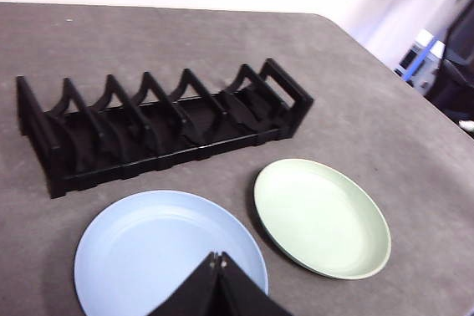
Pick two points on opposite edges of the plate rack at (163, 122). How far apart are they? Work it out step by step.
Physical span ≈ 40.5 cm
Edges: (28, 137), (304, 118)
Span in pixels = sqrt((304 - 28)^2 + (137 - 118)^2) = 277 px
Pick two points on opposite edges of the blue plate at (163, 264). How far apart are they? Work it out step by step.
Physical span ≈ 19.5 cm
Edges: (74, 280), (247, 230)
Span in pixels = sqrt((247 - 74)^2 + (280 - 230)^2) = 180 px
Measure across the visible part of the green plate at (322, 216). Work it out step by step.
Physical span ≈ 20.1 cm
Edges: (255, 180), (388, 259)
Span in pixels = sqrt((388 - 255)^2 + (259 - 180)^2) = 155 px
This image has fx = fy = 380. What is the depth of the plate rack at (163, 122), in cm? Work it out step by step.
Depth = focal length * physical span / span in pixels = 380 * 40.5 / 277 = 55.6 cm
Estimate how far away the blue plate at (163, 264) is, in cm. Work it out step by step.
Depth = focal length * physical span / span in pixels = 380 * 19.5 / 180 = 41.2 cm
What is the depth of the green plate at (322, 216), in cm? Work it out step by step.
Depth = focal length * physical span / span in pixels = 380 * 20.1 / 155 = 49.3 cm
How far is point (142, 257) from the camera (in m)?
0.412
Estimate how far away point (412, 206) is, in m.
0.626
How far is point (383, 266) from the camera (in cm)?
51.5
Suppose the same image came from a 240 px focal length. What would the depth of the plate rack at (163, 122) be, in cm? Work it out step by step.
Depth = focal length * physical span / span in pixels = 240 * 40.5 / 277 = 35.1 cm
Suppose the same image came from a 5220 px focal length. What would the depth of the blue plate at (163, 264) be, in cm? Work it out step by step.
Depth = focal length * physical span / span in pixels = 5220 * 19.5 / 180 = 565.5 cm
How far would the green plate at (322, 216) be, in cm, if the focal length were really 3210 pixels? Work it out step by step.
Depth = focal length * physical span / span in pixels = 3210 * 20.1 / 155 = 416.3 cm
